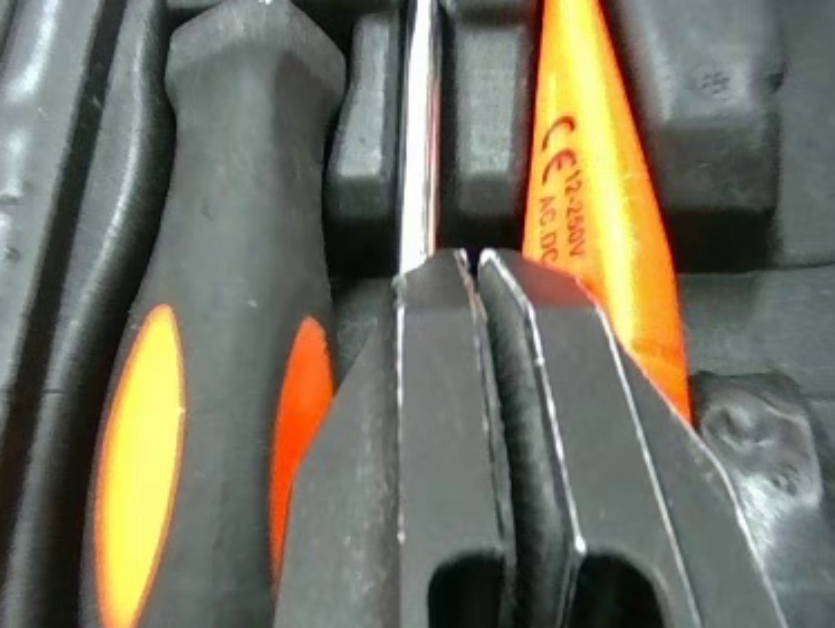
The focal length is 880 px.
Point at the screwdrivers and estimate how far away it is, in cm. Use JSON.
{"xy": [217, 439], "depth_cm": 8.6}
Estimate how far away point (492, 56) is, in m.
0.120
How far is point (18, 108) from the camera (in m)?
0.108
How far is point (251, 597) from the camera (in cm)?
7.9
